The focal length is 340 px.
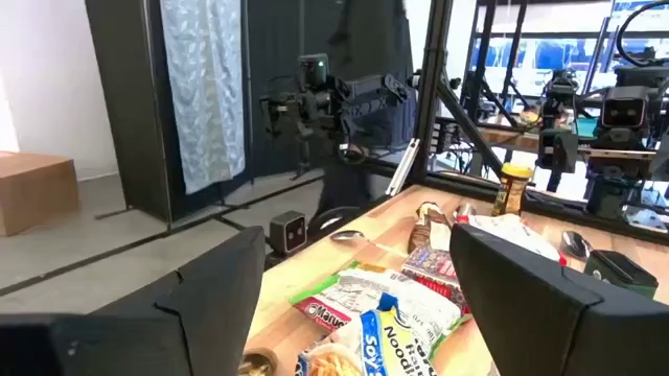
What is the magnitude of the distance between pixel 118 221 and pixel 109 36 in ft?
4.01

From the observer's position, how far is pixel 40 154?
2.31 m

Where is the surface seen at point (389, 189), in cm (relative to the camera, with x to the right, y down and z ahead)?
(12.2, 0.6, 73.6)

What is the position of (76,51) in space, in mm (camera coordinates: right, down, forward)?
(-1755, -925, 2302)

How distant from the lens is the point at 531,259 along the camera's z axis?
0.08 meters

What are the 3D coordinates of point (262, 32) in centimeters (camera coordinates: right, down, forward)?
(-57.3, -126.0, 277.2)

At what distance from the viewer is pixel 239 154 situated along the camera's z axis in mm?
2905

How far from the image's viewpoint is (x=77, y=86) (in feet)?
7.74

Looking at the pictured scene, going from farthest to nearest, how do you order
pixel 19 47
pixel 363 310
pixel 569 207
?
1. pixel 19 47
2. pixel 569 207
3. pixel 363 310

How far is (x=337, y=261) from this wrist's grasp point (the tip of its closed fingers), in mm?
367

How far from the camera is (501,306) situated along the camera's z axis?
8.1 cm

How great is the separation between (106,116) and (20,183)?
74.5 cm

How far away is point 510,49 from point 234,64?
2362 millimetres

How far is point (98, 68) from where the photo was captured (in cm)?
224.7

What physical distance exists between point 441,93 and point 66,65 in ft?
8.66

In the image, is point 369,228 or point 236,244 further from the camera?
point 369,228

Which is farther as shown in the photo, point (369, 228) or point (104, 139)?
point (104, 139)

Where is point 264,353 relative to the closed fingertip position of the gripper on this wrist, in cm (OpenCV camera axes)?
(-7.3, 13.5, 20.1)

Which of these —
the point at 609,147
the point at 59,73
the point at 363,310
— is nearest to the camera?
the point at 363,310

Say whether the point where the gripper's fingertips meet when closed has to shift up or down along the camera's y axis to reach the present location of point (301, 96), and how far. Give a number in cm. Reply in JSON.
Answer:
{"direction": "up", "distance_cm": 22.2}

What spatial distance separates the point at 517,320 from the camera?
7.5cm

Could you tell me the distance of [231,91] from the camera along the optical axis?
2.70m

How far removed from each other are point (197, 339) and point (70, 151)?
9.957 ft

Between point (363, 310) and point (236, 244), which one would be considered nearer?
point (236, 244)

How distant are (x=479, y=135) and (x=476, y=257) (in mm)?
674

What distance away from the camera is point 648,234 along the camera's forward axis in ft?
1.88

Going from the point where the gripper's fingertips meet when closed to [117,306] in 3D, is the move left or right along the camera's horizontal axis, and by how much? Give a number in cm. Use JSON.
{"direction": "left", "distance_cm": 4.9}
